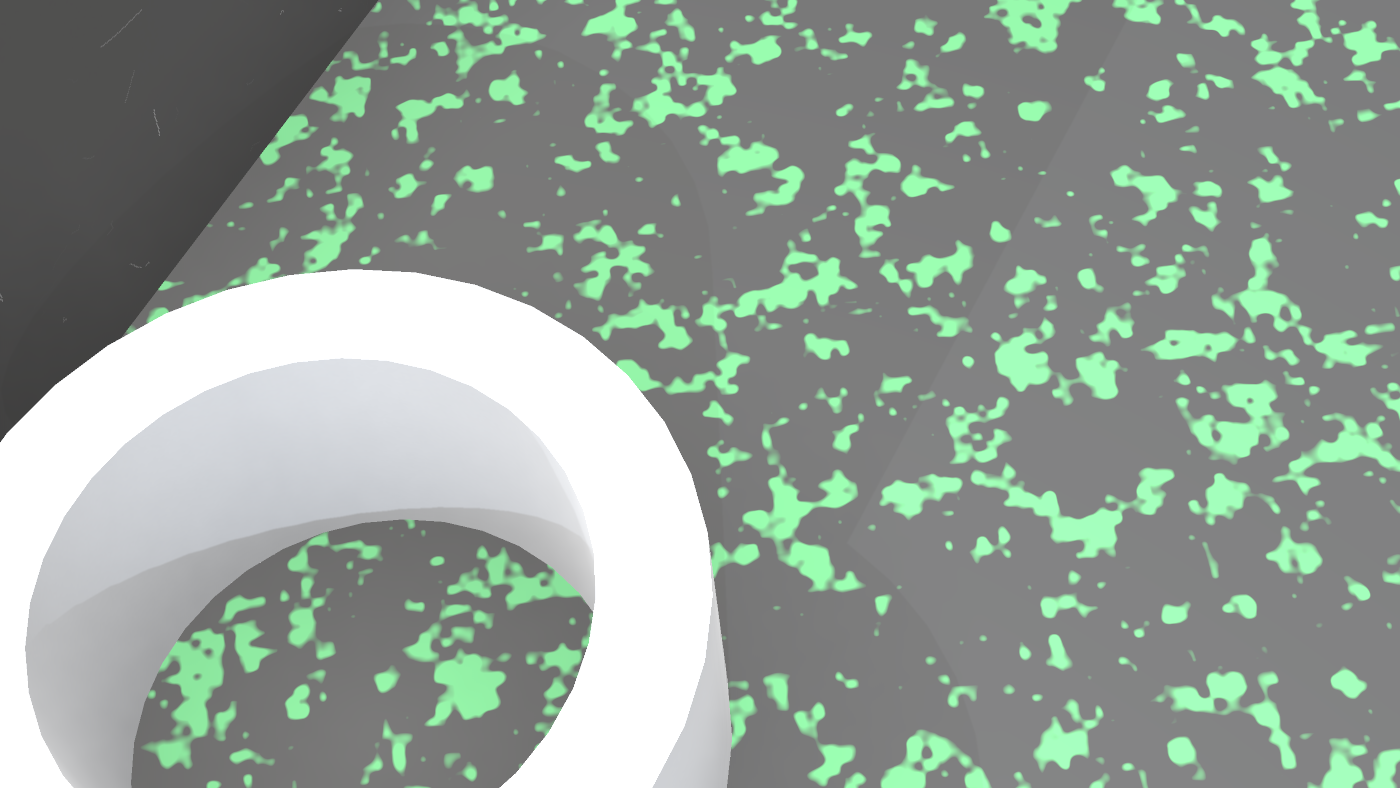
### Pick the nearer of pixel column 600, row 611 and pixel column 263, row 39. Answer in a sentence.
That's pixel column 600, row 611.

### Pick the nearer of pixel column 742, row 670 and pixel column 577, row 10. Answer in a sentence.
That's pixel column 742, row 670.

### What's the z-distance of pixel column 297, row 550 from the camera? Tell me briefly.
Around 0.343 m.

